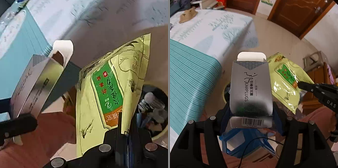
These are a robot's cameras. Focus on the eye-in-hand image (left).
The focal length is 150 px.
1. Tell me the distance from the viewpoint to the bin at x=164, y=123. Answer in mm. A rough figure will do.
677
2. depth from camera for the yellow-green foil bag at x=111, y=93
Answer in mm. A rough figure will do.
127
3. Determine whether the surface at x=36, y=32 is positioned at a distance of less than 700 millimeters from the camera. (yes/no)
Yes.
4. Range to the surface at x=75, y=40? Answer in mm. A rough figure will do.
330
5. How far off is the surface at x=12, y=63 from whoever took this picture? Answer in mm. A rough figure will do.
403
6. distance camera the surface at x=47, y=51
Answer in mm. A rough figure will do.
317
